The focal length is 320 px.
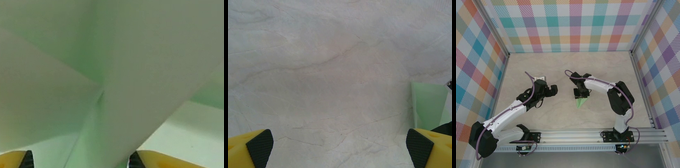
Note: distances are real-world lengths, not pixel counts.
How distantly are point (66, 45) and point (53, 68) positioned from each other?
0.010 meters

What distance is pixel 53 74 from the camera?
0.115 metres

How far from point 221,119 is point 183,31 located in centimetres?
3.8

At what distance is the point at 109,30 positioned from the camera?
0.107 meters

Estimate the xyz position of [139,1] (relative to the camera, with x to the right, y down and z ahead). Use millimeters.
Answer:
(9, -26, 102)

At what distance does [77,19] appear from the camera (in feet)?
0.346

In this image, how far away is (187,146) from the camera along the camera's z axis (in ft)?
0.423

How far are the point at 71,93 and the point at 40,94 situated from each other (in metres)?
0.011

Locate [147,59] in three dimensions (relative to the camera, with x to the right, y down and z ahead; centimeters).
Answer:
(1.2, -0.8, 11.1)

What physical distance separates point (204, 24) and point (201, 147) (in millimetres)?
50

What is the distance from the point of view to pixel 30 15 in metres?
0.103

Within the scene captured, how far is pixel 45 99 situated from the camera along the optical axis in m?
0.120

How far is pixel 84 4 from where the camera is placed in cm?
10.3

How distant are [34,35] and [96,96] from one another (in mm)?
31

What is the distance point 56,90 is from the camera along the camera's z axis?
118 mm

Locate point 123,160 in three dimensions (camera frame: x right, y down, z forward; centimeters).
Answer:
(0.3, 2.5, 11.3)

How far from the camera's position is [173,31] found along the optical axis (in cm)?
10.7
